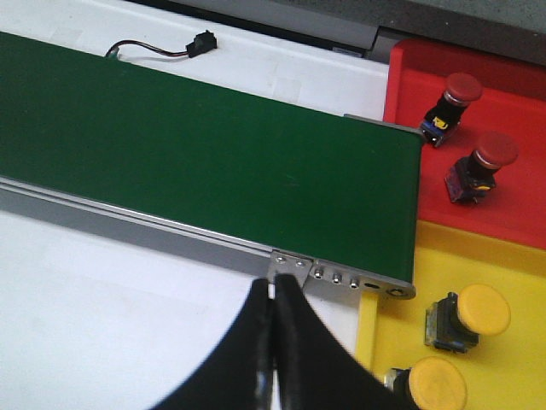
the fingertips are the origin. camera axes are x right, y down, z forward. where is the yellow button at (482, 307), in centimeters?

15.0, 4.9, 18.9

